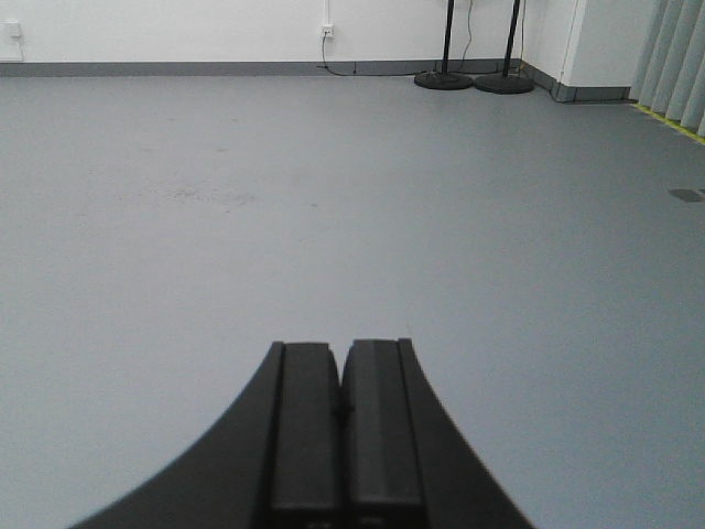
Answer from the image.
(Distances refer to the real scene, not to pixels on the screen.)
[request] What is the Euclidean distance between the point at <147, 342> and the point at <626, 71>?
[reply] approximately 3.12 metres
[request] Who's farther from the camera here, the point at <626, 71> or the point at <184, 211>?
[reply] the point at <626, 71>
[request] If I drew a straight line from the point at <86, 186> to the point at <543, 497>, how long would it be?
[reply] approximately 1.99 metres
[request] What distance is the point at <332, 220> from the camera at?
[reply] approximately 2.01 metres
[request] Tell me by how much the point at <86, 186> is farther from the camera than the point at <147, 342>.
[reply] approximately 0.81 metres
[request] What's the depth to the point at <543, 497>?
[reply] approximately 1.06 metres
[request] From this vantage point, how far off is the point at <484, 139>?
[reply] approximately 2.77 metres
